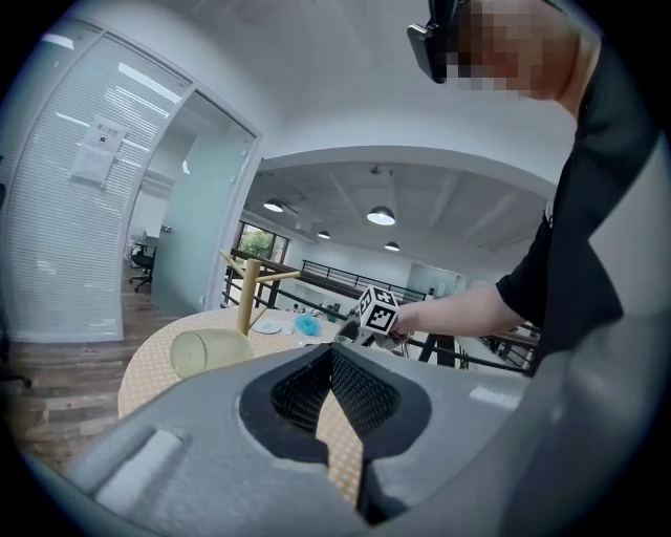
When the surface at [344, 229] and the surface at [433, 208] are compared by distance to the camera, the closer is the surface at [433, 208].
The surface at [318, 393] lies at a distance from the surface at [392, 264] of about 21.9 ft.
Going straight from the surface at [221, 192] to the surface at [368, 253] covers 19.3 ft.
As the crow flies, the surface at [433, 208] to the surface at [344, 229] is 11.6 ft.
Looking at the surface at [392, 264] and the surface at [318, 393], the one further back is the surface at [392, 264].
